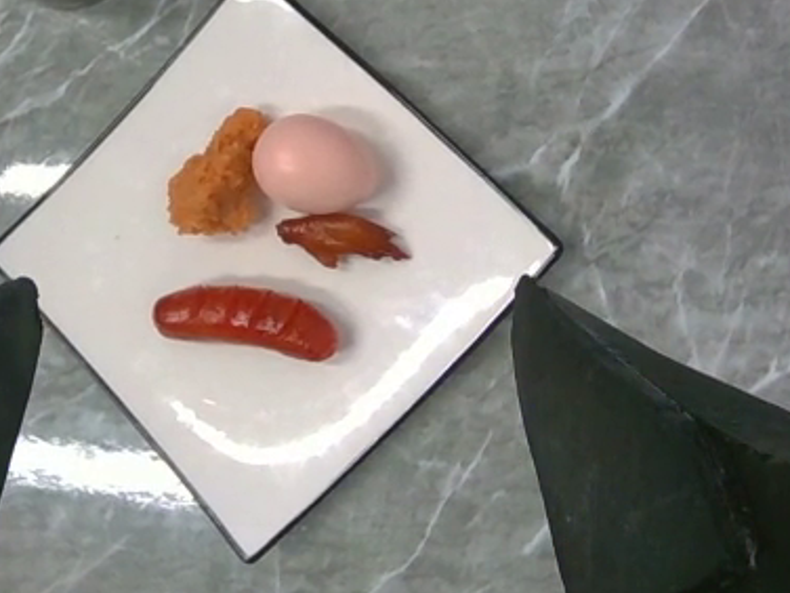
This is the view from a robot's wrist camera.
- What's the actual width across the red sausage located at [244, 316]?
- 0.027 m.
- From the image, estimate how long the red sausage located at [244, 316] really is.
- 0.092 m.
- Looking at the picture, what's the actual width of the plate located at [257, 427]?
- 0.214 m.
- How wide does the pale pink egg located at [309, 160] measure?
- 0.059 m.
